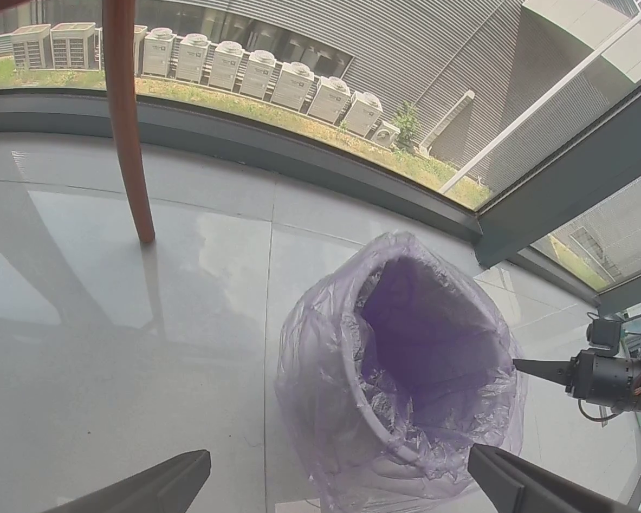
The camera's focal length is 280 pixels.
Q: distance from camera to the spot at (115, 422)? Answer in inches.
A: The depth is 10.7 inches.
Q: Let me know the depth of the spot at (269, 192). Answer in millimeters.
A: Roughly 577 millimeters from the viewpoint.
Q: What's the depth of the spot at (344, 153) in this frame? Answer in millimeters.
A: Its depth is about 669 millimeters.
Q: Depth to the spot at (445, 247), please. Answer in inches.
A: 29.9 inches.
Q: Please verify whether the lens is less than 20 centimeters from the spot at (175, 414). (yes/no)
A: No.
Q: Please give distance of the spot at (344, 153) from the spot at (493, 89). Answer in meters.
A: They're about 0.361 meters apart.
